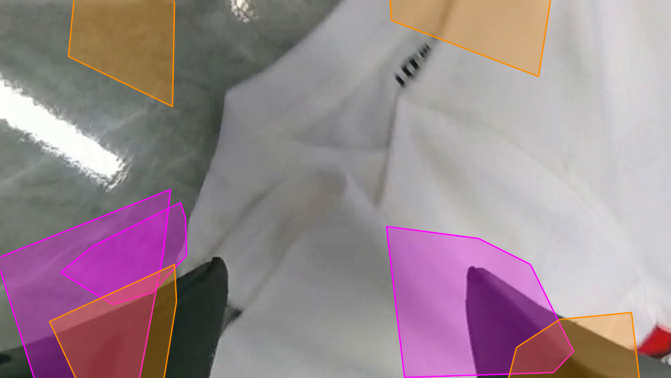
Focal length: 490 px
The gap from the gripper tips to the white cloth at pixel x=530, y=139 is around 15.3cm.
